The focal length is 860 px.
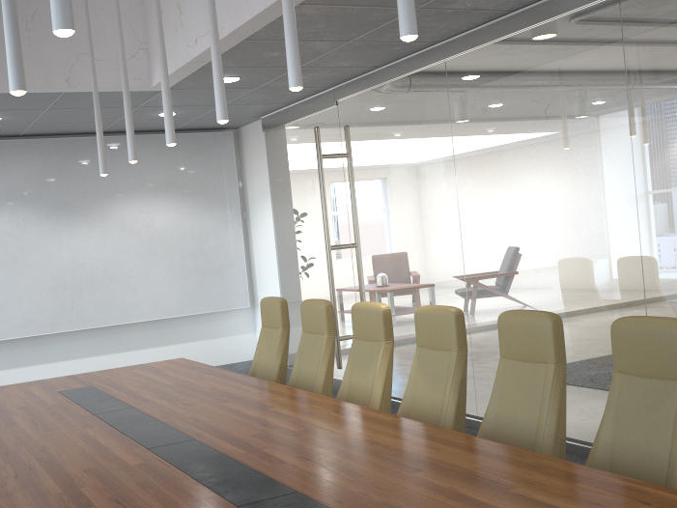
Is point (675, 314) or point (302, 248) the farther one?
point (302, 248)

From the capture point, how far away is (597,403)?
21.5 ft

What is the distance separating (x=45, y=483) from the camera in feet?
12.6

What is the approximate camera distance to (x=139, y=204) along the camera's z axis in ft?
36.8

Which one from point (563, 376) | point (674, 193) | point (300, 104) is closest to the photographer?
point (563, 376)

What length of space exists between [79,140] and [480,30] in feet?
19.0

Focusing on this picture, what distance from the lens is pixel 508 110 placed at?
7096mm

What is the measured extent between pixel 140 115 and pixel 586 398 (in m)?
6.06

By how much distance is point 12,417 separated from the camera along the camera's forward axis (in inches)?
218

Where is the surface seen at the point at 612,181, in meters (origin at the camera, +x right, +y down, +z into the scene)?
(1.94, -0.52, 6.22)

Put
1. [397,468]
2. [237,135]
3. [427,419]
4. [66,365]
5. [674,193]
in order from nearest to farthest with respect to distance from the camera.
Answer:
[397,468]
[427,419]
[674,193]
[66,365]
[237,135]

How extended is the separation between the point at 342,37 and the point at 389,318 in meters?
2.61

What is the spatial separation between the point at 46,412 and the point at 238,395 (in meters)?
1.29

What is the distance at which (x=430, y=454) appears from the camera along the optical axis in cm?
379

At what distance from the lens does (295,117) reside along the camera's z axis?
10386 mm

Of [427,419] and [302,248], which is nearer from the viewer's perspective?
[427,419]

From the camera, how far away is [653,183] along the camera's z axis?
5.92m

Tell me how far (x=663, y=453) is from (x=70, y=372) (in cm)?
875

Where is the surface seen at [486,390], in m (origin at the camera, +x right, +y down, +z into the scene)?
(1.31, 1.22, 7.70)

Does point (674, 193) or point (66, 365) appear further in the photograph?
point (66, 365)

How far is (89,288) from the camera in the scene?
1088 cm

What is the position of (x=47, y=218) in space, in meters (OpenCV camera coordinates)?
(-3.68, -0.45, 10.65)

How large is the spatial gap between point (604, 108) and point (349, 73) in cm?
323
